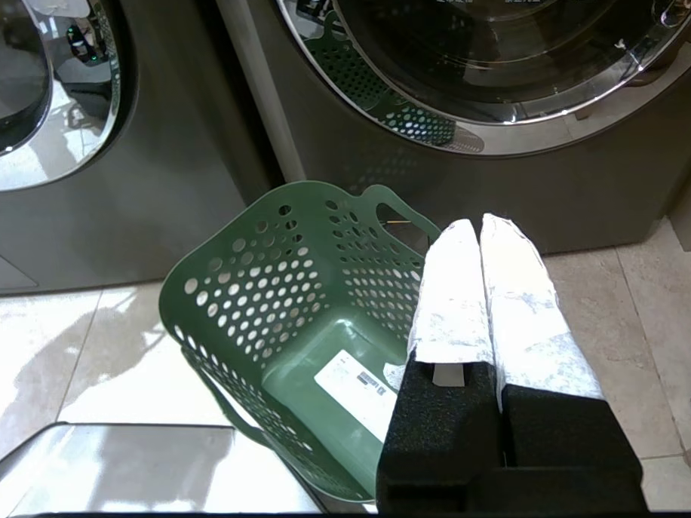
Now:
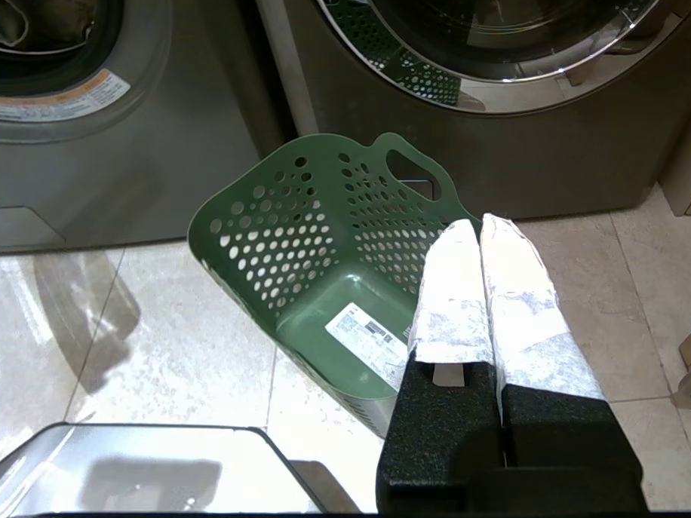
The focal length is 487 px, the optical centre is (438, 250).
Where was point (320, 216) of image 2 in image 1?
[307, 263]
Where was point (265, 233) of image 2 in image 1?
[247, 285]
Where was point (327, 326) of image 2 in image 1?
[317, 377]
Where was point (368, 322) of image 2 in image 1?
[360, 372]
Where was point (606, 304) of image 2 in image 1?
[613, 350]
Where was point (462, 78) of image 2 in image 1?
[457, 120]
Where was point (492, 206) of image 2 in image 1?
hidden
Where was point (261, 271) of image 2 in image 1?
[244, 324]
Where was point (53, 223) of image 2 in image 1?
[24, 268]
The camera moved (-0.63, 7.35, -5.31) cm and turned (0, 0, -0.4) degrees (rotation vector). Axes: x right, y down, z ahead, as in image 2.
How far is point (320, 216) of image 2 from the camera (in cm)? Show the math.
Same point in image 1: (307, 263)
Lens distortion: small
Without the rotation = (307, 263) rotated by (0, 0, 0.4) degrees = (307, 262)
Disparity in y = 262 - 216 = 46 px
Pixels from centre = 262 - 250 = 12 px
Depth = (focal length · move down - pixels from centre · move ahead) / disparity = (487 · 7.35 - 12 · (-5.31)) / 46 = (3579.45 - (-63.72)) / 46 = 3643.17 / 46 = 79.2 cm
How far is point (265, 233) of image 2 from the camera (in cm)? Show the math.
Same point in image 1: (247, 285)
Lens distortion: small
Without the rotation = (247, 285) rotated by (0, 0, 0.4) degrees = (247, 284)
Disparity in y = 284 - 233 = 51 px
Pixels from centre = 284 - 250 = 34 px
Depth = (focal length · move down - pixels from centre · move ahead) / disparity = (487 · 7.35 - 34 · (-5.31)) / 51 = (3579.45 - (-180.54)) / 51 = 3759.99 / 51 = 73.7 cm
